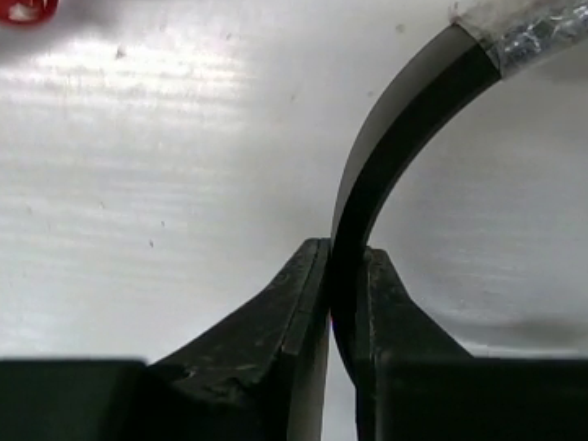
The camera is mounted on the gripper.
Question: camera to the surface at column 111, row 111 longer than camera to the surface at column 316, row 280?
Answer: yep

Question: Range to the surface at column 287, row 135? Use centimetres. Just the number.
Answer: 20.8

Question: Tell me how far into the scene the surface at column 495, row 256 sits, measured from the camera. Use centimetres. Just the number.
Answer: 21.6

Question: The surface at column 160, row 51 — depth? Use centimetres. Just the number.
Answer: 20.3

Question: Which is farther from the spot the photo was taken from, the surface at column 460, row 414 or the surface at column 121, row 165?
Answer: surface at column 121, row 165

